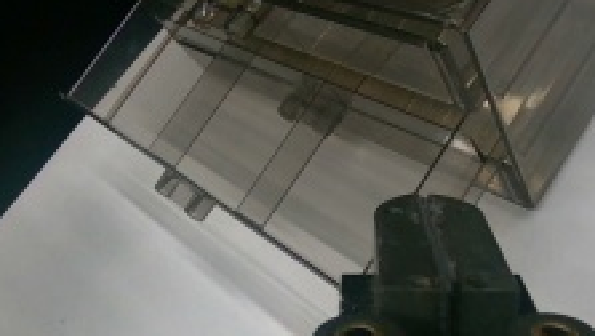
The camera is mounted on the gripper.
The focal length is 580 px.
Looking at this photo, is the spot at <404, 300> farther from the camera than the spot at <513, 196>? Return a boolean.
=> false
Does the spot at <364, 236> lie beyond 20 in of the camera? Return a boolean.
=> false
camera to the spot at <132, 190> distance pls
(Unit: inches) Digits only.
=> 14.0
